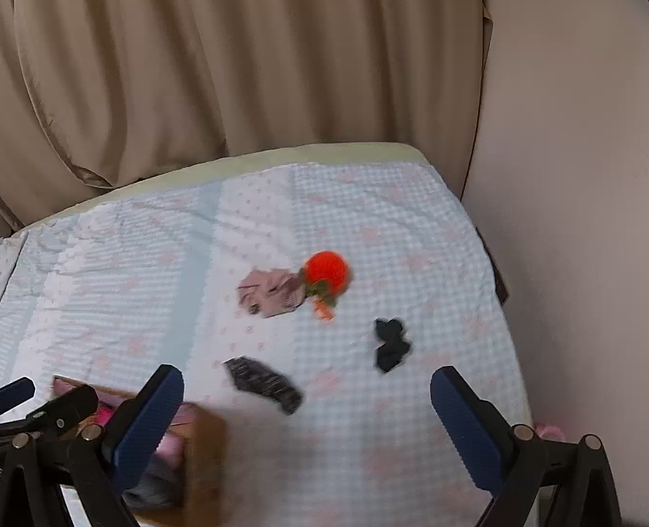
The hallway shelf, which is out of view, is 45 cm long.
> Of the surface at (205, 334) and the surface at (477, 384), which is a longer way from the camera?
The surface at (205, 334)
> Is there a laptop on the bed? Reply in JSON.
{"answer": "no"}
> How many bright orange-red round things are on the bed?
Just one
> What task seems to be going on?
A robot seems to be tidying small items on a bed into a box.
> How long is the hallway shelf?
45 cm
